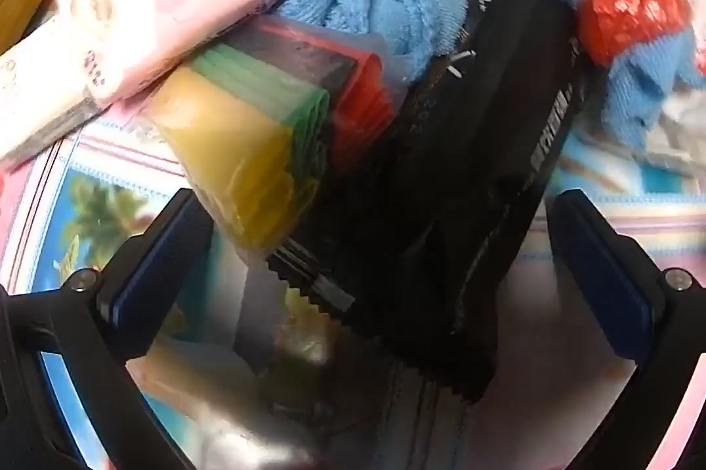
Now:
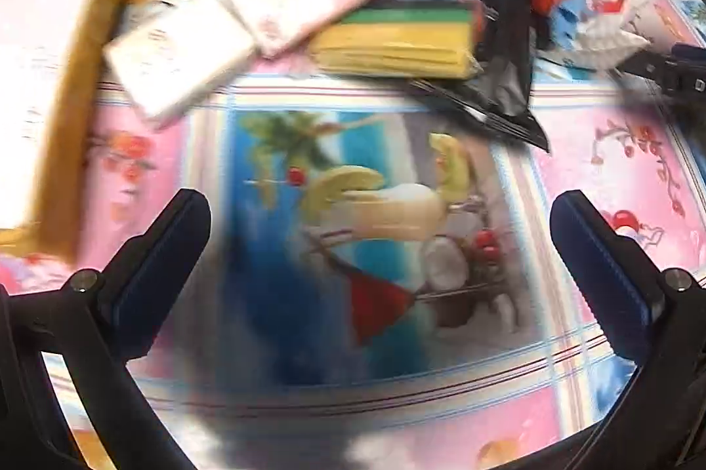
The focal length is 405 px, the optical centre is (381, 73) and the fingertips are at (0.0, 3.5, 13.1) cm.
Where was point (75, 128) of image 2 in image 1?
out of view
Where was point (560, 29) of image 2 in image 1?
[625, 109]
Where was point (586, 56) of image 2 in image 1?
[674, 161]
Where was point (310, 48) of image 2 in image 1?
[158, 97]
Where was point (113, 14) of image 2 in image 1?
[16, 26]
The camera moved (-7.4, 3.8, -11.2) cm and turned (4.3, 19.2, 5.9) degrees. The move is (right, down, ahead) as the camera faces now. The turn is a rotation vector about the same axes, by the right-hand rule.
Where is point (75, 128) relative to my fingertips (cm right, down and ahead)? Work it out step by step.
Match in image 1: out of view, so can't triangulate
Depth ≈ 13.3 cm
Right of the camera ≈ -12.8 cm
Down from the camera ≈ 2.3 cm
Offset = (right, down, depth) - fingertips = (-12.8, 2.3, 13.3) - (0.0, 3.5, 13.1) = (-12.8, -1.2, 0.2) cm
Would the fingertips close on that exact spot? no
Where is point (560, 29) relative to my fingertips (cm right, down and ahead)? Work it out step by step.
Match in image 1: (625, 109)
Lens distortion: large, but it has little effect on this depth
With the camera's turn undone = (625, 109) rotated by (-4.3, -19.2, -5.9) degrees = (471, 118)
Disparity in x = 471 - 560 = -89 px
Pixels from centre = 471 - 381 = 90 px
Depth = (focal length · move right - pixels from centre · move ahead) / disparity = (405 · (-7.4) - 90 · (-11.2)) / (-89) = (-2997 - (-1008)) / (-89) = -1989 / (-89) = 22.3 cm
Right of the camera ≈ 10.7 cm
Down from the camera ≈ -2.6 cm
Offset = (right, down, depth) - fingertips = (10.7, -2.6, 22.3) - (0.0, 3.5, 13.1) = (10.7, -6.1, 9.2) cm
Would the fingertips close on that exact spot? no
